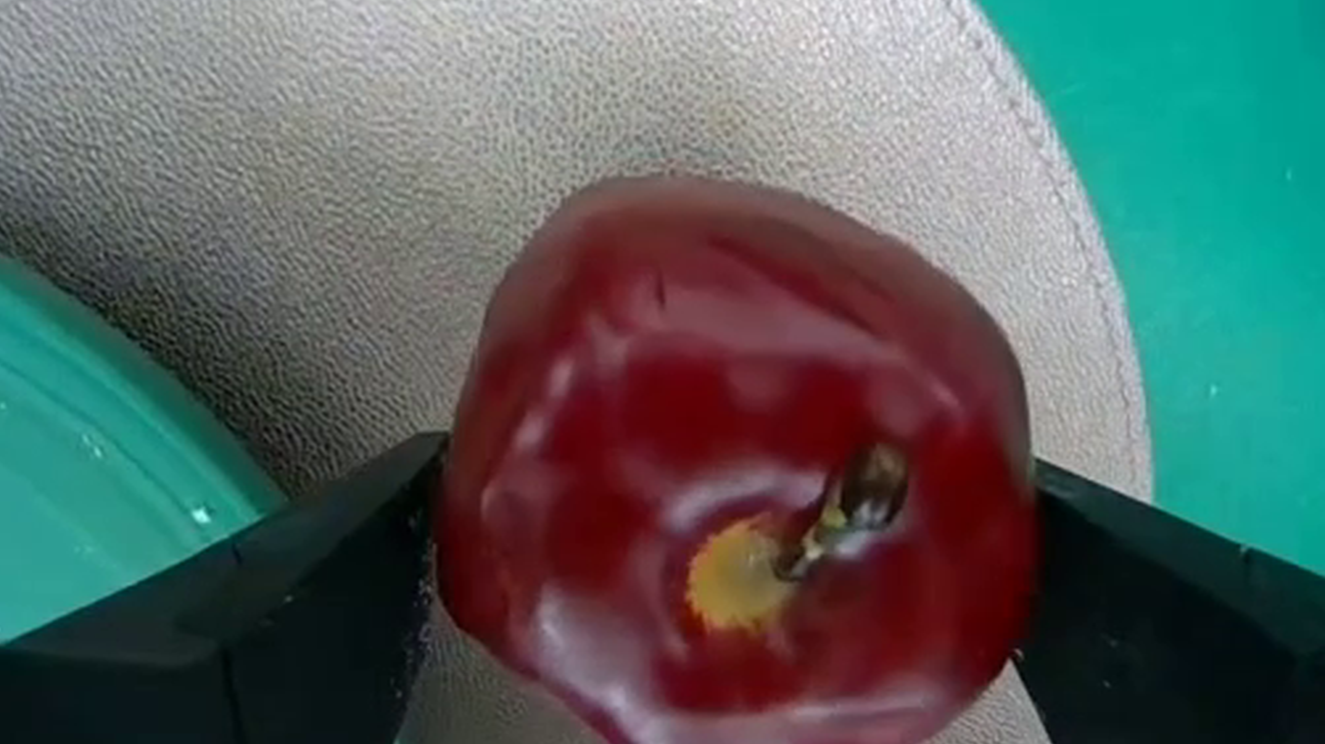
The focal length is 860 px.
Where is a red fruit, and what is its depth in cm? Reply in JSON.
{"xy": [737, 515], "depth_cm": 7.4}
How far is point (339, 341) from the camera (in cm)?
14.8
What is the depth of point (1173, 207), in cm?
14.0
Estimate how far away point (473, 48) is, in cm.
13.3
